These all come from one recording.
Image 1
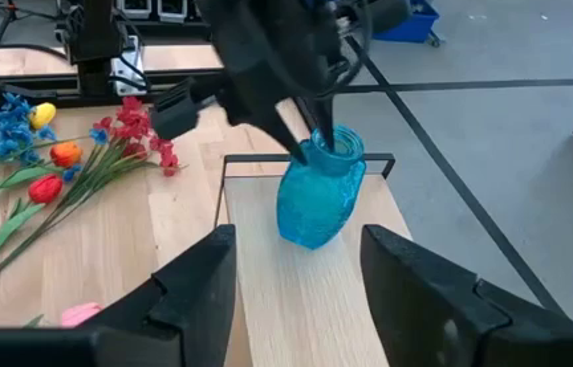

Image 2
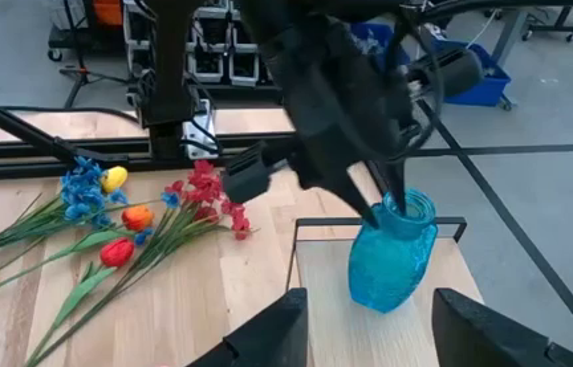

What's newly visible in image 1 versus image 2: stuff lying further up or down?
down
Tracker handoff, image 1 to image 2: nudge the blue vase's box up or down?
down
